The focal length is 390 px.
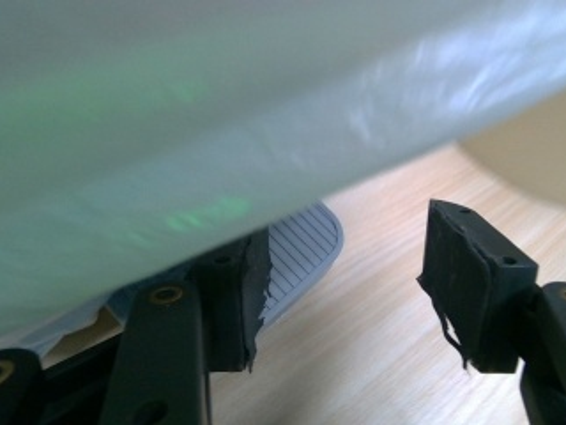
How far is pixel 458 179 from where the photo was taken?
0.20m

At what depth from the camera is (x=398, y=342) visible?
139 mm

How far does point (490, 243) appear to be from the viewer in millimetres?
75

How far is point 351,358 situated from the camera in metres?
0.14

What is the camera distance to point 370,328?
0.14 meters

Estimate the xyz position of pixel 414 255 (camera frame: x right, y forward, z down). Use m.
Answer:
(0.058, 0.164, 0.019)

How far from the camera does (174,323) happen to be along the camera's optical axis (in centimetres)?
6.4

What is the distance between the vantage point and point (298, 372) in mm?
134

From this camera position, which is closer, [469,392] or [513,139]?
[469,392]

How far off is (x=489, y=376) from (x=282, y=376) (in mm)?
75

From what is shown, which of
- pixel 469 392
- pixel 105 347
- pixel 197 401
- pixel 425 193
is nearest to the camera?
pixel 197 401

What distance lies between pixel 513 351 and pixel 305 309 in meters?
0.09

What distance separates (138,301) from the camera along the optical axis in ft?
0.23

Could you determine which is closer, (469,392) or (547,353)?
(547,353)

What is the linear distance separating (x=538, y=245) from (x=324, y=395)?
12.7 cm

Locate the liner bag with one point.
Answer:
(207, 133)

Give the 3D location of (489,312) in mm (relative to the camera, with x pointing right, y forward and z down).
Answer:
(39, 70, 19)

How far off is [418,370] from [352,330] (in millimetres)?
27
